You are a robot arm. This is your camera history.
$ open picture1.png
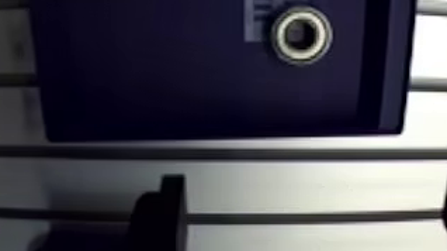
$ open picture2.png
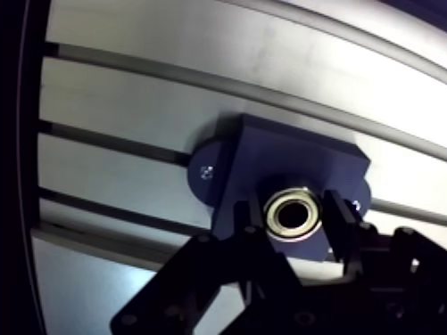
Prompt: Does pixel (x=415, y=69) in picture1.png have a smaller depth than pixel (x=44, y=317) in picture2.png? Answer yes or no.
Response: no

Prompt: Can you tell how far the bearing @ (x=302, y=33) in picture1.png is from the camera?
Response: 0.305 m

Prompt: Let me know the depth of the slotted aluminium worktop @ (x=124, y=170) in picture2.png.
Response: 0.209 m

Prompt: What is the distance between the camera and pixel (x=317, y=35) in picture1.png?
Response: 0.297 m

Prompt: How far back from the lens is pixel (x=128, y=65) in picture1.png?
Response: 0.313 m

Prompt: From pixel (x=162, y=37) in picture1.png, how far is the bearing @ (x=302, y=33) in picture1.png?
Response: 0.081 m

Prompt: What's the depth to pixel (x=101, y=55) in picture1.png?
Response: 0.309 m

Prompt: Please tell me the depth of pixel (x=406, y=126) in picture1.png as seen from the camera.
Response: 0.340 m

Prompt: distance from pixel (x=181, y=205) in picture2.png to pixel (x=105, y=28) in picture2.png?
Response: 0.119 m

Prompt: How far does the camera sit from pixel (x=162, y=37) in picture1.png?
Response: 0.307 m

